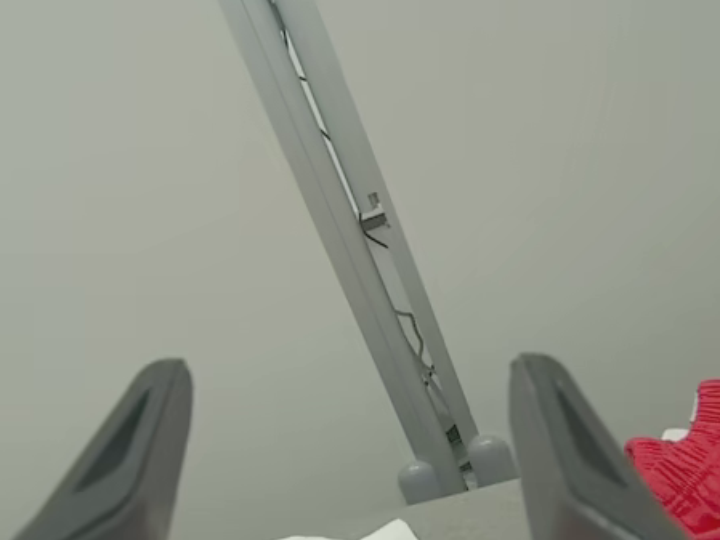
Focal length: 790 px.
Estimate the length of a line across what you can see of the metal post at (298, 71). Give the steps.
Real size: about 7.1 cm
Opposite edges: (257, 88), (335, 57)
Size in pixels = sqrt((335 - 257)^2 + (88 - 57)^2) = 84 px
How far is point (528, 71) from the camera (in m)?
0.646
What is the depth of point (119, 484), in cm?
8.2
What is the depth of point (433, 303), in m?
0.731
